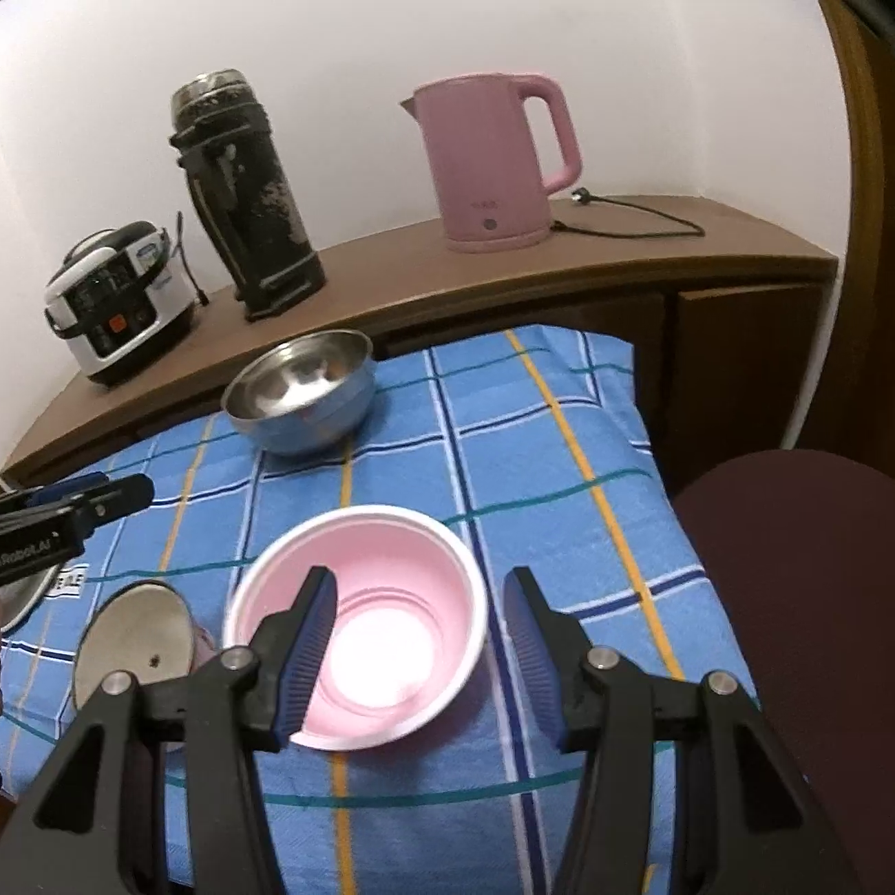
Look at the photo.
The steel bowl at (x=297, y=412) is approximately 11cm in width.
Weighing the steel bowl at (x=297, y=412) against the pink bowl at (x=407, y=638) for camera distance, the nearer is the pink bowl.
